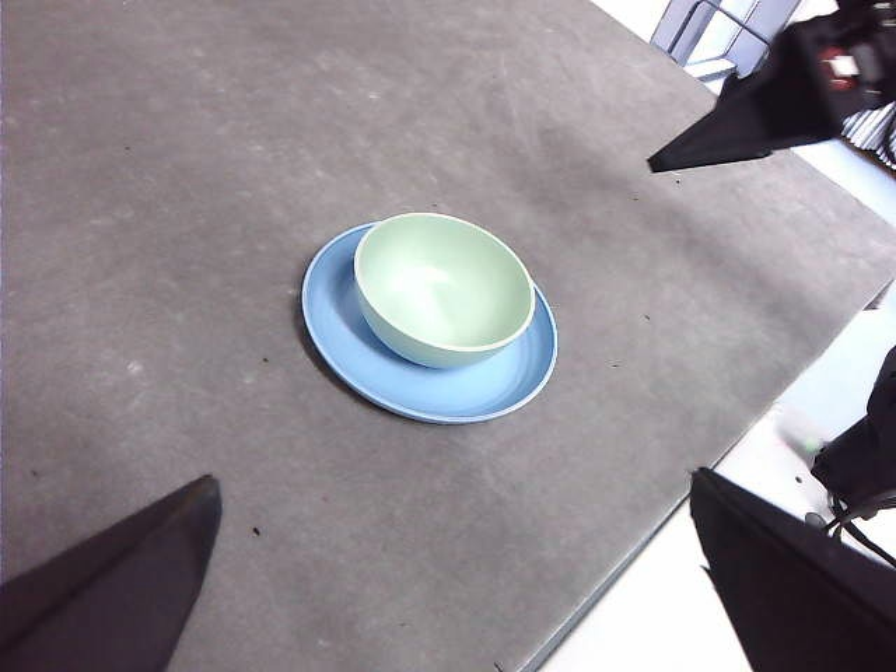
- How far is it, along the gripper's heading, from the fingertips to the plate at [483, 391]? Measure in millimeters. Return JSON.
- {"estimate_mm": 323}
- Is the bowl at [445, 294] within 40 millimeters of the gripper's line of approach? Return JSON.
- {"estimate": false}
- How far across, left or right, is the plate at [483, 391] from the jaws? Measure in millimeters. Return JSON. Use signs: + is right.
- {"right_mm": 18}
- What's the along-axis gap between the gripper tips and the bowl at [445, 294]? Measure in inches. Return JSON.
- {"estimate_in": 15.9}
